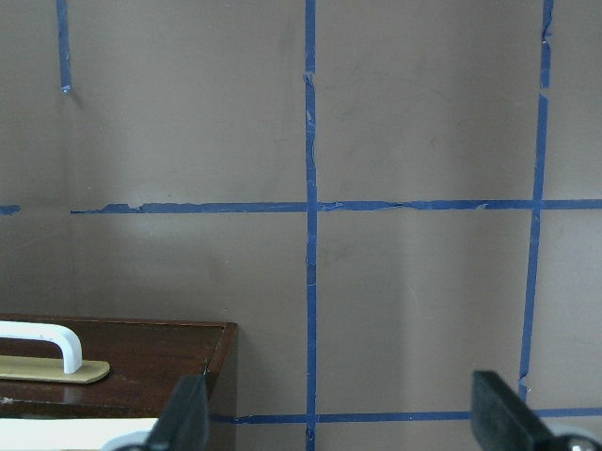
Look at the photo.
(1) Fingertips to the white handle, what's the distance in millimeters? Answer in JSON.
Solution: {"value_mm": 236}
